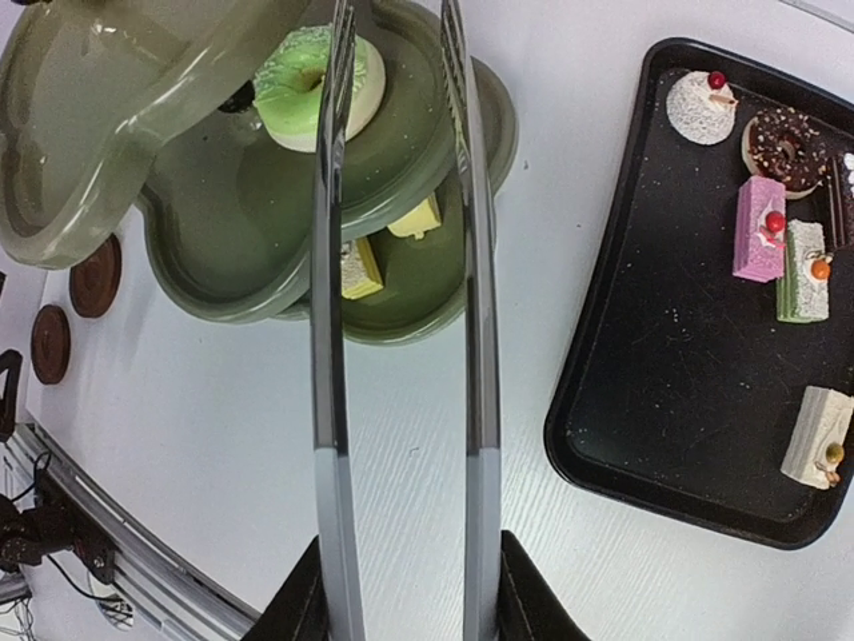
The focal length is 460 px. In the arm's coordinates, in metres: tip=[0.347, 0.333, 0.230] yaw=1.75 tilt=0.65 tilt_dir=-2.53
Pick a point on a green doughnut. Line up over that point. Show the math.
Green doughnut: at (288, 80)
Where the gripper would land: (414, 555)
Offset right in the picture ≈ -0.080 m
Offset up in the picture ≈ 0.179 m
Picture right, in the arm's axes = (cos(yaw), sin(yaw)) = (cos(1.75), sin(1.75)) = (-0.178, 0.984)
Picture up, in the arm's axes = (-sin(yaw), cos(yaw)) = (-0.984, -0.178)
Move = offset right · picture right + offset up · picture up = -0.080 · (-0.178, 0.984) + 0.179 · (-0.984, -0.178) = (-0.162, -0.111) m
Target = tip + move = (0.347, 0.333) + (-0.162, -0.111) = (0.185, 0.222) m
Length of the move = √((-0.162)² + (-0.111)²) = 0.196 m
Lined up already (within 0.02 m)? 0.196 ≥ 0.02, so no
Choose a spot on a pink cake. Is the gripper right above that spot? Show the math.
Pink cake: at (761, 219)
Where the gripper would land: (414, 555)
Offset right in the picture ≈ 0.177 m
Offset up in the picture ≈ 0.131 m
Picture right, in the arm's axes = (cos(yaw), sin(yaw)) = (cos(1.75), sin(1.75)) = (-0.178, 0.984)
Picture up, in the arm's axes = (-sin(yaw), cos(yaw)) = (-0.984, -0.178)
Move = offset right · picture right + offset up · picture up = 0.177 · (-0.178, 0.984) + 0.131 · (-0.984, -0.178) = (-0.160, 0.151) m
Target = tip + move = (0.347, 0.333) + (-0.160, 0.151) = (0.187, 0.484) m
Length of the move = √((-0.160)² + 0.151²) = 0.220 m
Lined up (within 0.02 m)? 0.220 ≥ 0.02, so no
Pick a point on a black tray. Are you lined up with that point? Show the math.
Black tray: at (677, 401)
Where the gripper would land: (414, 555)
Offset right in the picture ≈ 0.116 m
Offset up in the picture ≈ 0.016 m
Picture right, in the arm's axes = (cos(yaw), sin(yaw)) = (cos(1.75), sin(1.75)) = (-0.178, 0.984)
Picture up, in the arm's axes = (-sin(yaw), cos(yaw)) = (-0.984, -0.178)
Move = offset right · picture right + offset up · picture up = 0.116 · (-0.178, 0.984) + 0.016 · (-0.984, -0.178) = (-0.036, 0.111) m
Target = tip + move = (0.347, 0.333) + (-0.036, 0.111) = (0.311, 0.444) m
Length of the move = √((-0.036)² + 0.111²) = 0.117 m
Lined up (within 0.02 m)? 0.117 ≥ 0.02, so no
